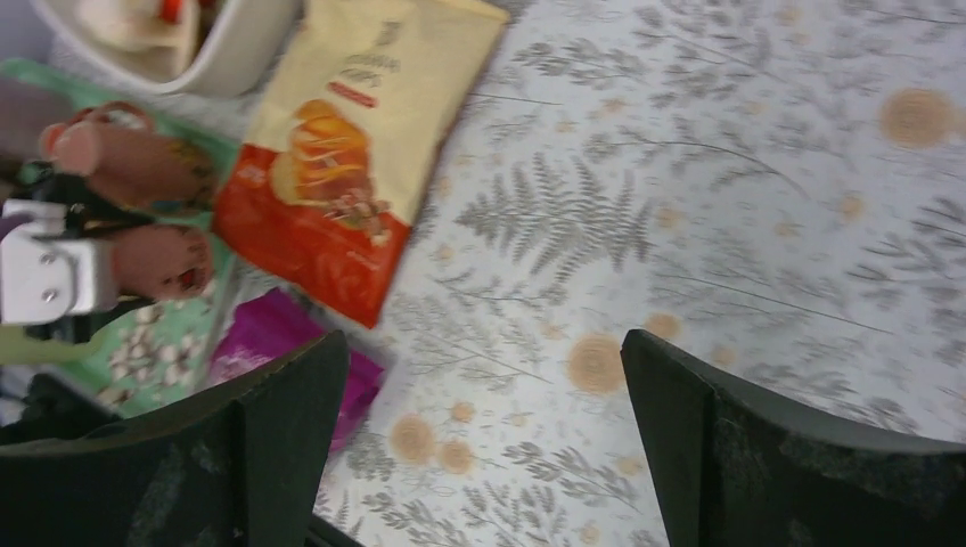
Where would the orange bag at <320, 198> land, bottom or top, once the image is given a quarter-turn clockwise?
top
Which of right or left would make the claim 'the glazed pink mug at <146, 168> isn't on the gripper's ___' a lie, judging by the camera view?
left
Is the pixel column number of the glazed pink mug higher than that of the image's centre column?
no
